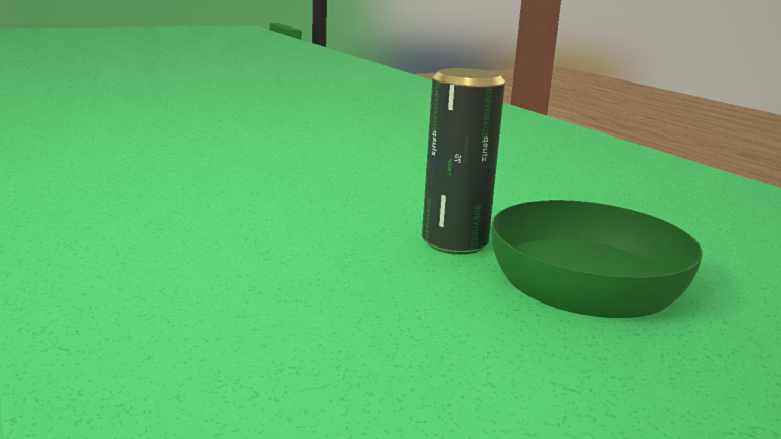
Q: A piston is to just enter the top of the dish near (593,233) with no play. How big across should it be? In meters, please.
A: 0.140
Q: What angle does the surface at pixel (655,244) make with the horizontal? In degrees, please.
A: 69
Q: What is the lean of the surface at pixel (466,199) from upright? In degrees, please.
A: 0
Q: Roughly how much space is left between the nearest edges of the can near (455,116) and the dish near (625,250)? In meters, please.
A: 0.008
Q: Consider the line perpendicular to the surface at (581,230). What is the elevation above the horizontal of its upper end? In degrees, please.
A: 25
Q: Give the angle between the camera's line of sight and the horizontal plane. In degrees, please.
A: 21
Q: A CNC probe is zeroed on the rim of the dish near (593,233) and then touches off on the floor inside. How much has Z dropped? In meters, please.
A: 0.030
